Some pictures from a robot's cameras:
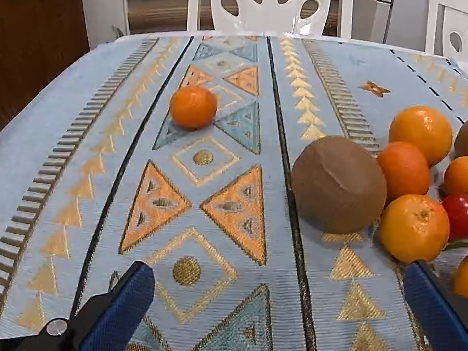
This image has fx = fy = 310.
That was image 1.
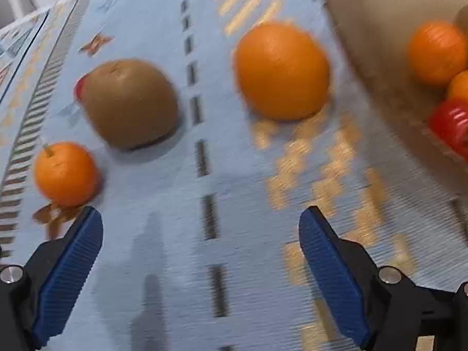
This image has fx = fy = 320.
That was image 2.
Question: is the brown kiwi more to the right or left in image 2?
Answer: left

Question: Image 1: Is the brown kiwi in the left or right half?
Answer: right

